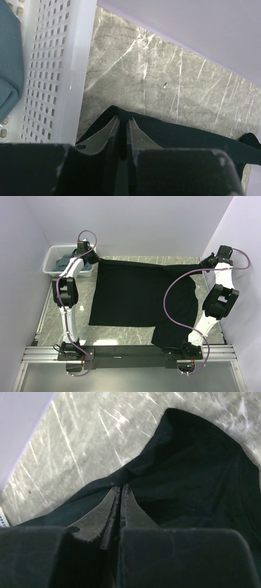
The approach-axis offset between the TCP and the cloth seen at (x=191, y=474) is 8.7 centimetres.
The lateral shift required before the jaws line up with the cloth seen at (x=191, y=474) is 8.5 centimetres to the right.
